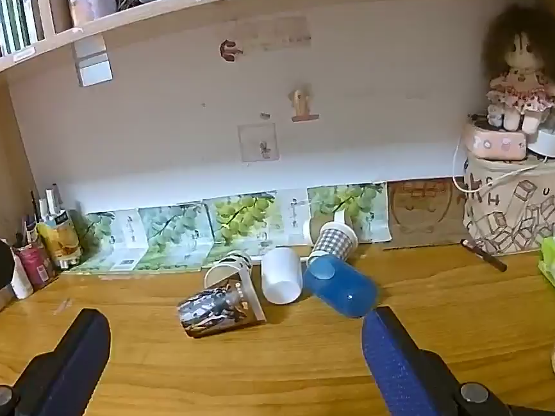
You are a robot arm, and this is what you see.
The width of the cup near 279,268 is 0.060 metres.
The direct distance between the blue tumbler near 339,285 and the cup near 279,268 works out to 0.102 metres.
